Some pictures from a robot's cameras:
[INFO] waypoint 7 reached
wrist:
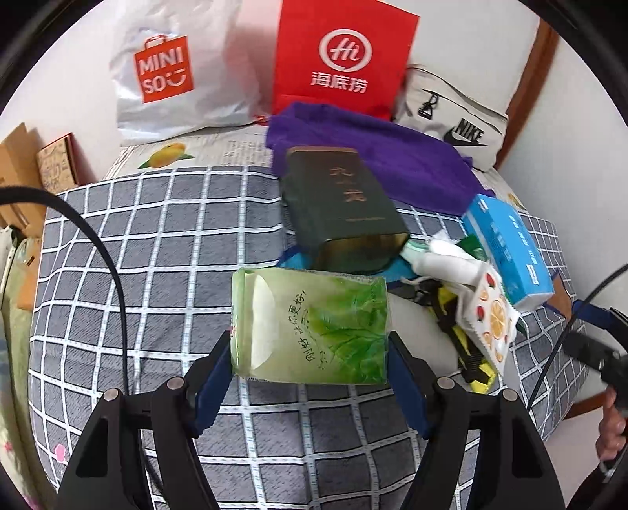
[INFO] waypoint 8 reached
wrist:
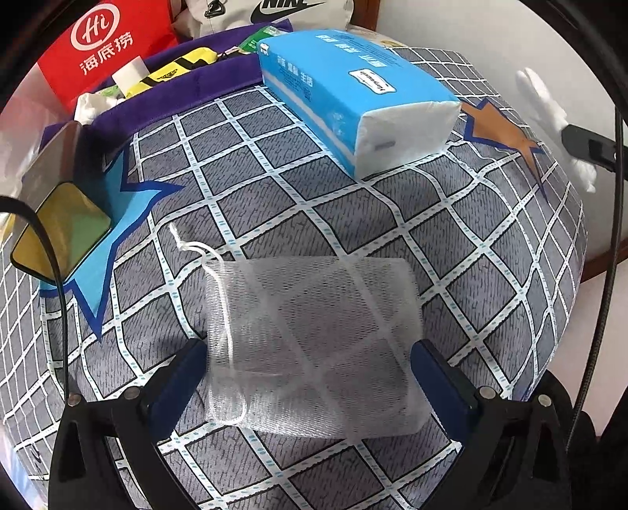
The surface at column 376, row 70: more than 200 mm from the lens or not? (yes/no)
no
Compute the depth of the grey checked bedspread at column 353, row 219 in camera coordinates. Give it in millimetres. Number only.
128
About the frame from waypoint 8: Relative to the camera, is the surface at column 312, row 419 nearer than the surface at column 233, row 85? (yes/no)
yes
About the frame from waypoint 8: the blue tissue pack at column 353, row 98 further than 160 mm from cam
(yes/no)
no
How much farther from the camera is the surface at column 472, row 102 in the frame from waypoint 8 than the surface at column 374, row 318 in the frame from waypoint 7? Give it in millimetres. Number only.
102
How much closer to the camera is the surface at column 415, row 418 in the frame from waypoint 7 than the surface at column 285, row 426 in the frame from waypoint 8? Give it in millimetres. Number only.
30
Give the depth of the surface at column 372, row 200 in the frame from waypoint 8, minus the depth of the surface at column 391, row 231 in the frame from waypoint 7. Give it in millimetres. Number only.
-37
